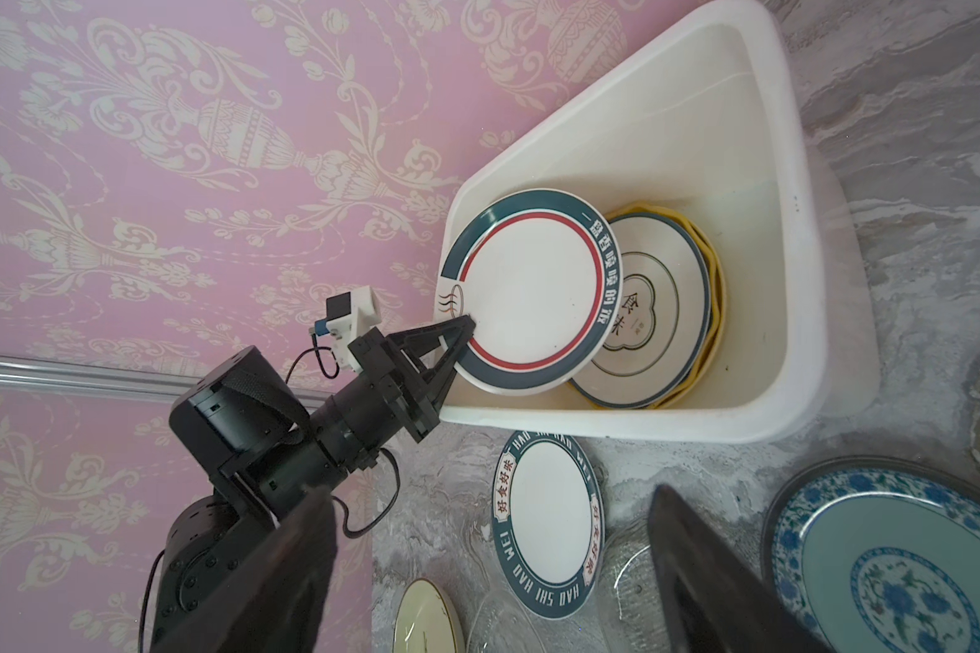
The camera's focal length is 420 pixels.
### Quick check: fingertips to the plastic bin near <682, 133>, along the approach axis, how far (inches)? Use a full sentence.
Depth-wise, along the approach, the plastic bin near <682, 133> lies in front of the fingers by 10.7 inches.

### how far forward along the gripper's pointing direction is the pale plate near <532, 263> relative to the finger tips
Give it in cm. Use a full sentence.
The approach depth from the fingertips to the pale plate near <532, 263> is about 29.1 centimeters.

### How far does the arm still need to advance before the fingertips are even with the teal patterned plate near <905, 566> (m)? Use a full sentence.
The teal patterned plate near <905, 566> lies ahead of the gripper tips, along the gripper axis, by 0.090 meters.

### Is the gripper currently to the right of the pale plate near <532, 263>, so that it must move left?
no

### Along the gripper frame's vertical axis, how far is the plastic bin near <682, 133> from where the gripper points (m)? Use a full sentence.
The gripper's vertical error to the plastic bin near <682, 133>, expressed in its own frame, is 0.034 meters up.

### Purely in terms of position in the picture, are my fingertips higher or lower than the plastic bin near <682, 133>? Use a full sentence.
In the picture, the fingertips appear lower than the plastic bin near <682, 133>.

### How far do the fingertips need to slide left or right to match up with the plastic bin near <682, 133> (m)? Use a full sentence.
The horizontal offset in the image from the tool tip to the plastic bin near <682, 133> is 0.149 meters to the right.

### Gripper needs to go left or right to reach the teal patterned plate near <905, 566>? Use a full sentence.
Horizontally, the teal patterned plate near <905, 566> is offset from the gripper to the right.

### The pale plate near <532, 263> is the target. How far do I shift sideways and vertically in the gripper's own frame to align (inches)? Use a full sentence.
The sideways and vertical offset from the gripper's axis to the pale plate near <532, 263> is 1.6 inches to the right and 3.1 inches down.

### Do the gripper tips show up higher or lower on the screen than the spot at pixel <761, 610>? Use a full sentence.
In the shot, the gripper tips appear higher than the spot at pixel <761, 610>.

